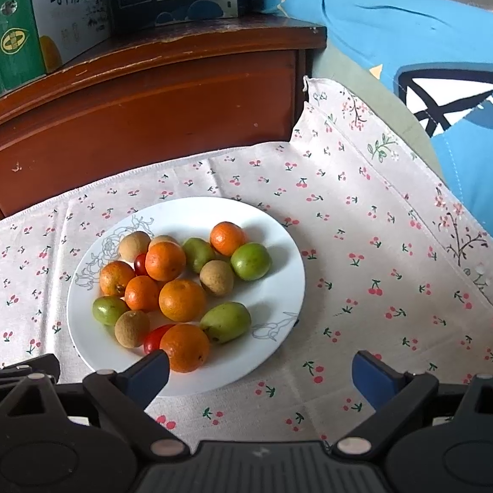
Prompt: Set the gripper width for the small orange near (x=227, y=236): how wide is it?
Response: 1 in

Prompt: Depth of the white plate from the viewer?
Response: 10 in

